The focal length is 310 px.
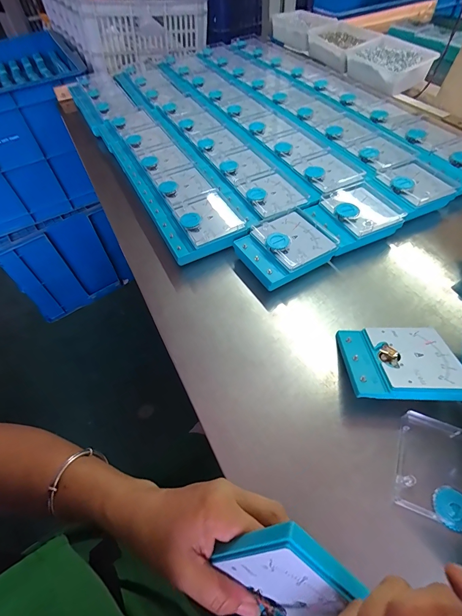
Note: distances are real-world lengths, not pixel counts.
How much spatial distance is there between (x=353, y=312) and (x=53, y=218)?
44.69 inches

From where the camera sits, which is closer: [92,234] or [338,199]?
[338,199]

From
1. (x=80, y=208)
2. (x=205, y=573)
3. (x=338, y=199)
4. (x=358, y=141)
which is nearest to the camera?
(x=205, y=573)

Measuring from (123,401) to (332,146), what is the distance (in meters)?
1.004

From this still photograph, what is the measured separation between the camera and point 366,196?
0.490 metres

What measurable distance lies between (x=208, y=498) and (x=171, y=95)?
83.0 centimetres

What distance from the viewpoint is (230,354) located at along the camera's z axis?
385 mm

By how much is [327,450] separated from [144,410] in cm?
91.8

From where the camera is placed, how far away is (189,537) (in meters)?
0.220

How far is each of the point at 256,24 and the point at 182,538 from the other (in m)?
1.389

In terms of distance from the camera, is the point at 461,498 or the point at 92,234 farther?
the point at 92,234

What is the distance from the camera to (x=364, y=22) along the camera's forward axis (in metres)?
1.096

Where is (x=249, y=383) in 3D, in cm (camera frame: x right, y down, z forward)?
(2.2, 8.8, 36.3)

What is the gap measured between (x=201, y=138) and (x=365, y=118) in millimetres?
334

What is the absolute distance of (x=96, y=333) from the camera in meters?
1.412

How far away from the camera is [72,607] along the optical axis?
194 mm

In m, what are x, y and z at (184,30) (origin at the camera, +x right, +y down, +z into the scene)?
(-0.147, -0.886, 1.001)

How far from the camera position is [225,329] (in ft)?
1.340

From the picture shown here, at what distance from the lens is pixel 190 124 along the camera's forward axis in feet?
2.158

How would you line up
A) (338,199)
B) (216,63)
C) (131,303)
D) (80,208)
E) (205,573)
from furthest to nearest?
(131,303) > (80,208) > (216,63) > (338,199) > (205,573)

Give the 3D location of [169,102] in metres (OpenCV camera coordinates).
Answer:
(-0.142, -0.470, 0.720)

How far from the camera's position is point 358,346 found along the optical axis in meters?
0.354

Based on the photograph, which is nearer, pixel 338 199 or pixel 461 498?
pixel 461 498
